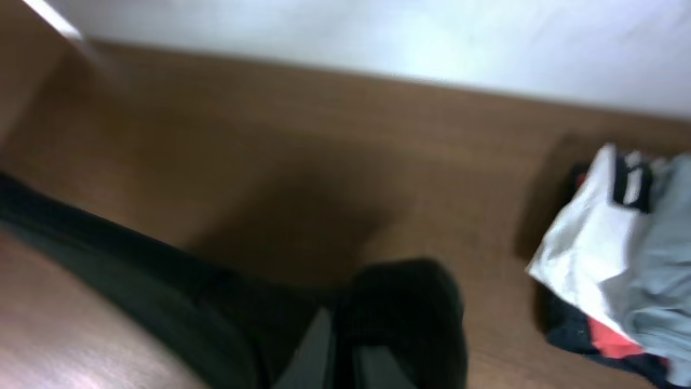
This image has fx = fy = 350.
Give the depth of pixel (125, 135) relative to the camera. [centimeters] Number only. 72.9
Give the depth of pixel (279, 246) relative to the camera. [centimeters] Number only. 56.1
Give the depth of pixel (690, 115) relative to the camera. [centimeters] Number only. 50.8
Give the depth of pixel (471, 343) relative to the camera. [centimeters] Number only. 45.4
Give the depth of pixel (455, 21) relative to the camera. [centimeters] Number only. 49.5
